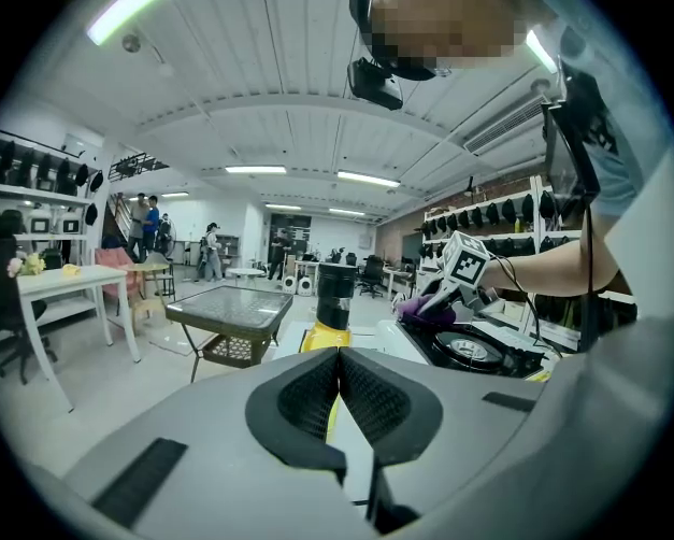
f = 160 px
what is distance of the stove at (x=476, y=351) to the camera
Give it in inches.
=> ~8.5 in
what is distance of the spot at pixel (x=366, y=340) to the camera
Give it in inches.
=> ~16.1 in
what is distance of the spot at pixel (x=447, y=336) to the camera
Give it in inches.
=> ~10.1 in
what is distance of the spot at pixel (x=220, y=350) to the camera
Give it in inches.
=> ~33.9 in
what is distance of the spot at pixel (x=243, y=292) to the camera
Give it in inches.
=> ~45.1 in
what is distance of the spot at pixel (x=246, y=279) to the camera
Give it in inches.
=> ~177.1 in
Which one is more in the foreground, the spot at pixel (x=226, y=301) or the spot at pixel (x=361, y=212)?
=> the spot at pixel (x=226, y=301)
